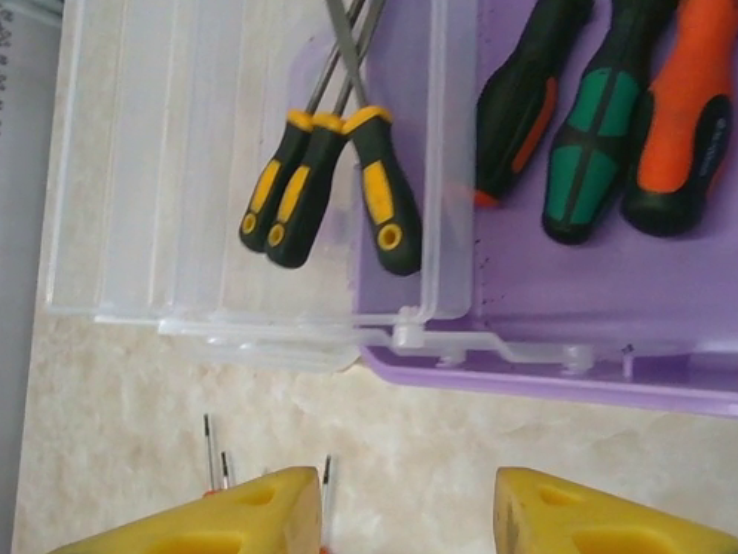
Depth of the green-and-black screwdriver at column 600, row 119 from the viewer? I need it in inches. 8.1
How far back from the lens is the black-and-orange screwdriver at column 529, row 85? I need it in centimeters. 23.1
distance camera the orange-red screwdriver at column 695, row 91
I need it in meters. 0.183
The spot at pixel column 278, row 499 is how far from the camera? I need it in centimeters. 7.9
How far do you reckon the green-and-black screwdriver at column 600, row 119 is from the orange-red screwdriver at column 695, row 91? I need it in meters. 0.032
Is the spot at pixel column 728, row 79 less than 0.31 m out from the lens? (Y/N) Y.
